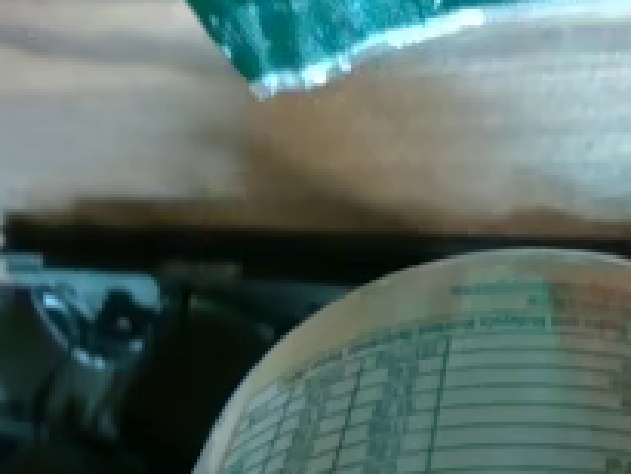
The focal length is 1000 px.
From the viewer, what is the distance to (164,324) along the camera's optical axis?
0.422 meters

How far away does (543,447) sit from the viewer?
69 mm

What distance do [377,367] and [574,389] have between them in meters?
0.017

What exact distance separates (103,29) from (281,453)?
0.284m

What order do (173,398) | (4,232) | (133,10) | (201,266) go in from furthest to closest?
(4,232), (201,266), (173,398), (133,10)

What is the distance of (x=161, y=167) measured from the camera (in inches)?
16.12

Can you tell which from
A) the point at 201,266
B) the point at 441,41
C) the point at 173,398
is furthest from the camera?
the point at 201,266

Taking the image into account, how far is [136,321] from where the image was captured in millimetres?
463

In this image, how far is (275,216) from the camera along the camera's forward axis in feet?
1.335

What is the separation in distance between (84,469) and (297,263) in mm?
104

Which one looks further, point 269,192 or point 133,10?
point 269,192

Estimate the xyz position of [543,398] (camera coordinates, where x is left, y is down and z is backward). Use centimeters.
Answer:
(-1.7, 1.2, -7.3)

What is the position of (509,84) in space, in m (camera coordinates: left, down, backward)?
(-0.055, -0.043, -0.280)

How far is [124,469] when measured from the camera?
37.3 centimetres

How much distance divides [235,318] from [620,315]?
329 mm

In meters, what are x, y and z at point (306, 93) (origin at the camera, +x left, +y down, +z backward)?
(0.001, -0.045, -0.326)

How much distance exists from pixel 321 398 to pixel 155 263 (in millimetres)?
365

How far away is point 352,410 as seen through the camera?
7.9cm

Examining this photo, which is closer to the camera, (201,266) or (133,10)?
(133,10)

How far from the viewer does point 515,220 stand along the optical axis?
13.29 inches

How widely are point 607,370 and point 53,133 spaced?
373 millimetres

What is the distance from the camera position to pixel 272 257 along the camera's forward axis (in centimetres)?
40.7
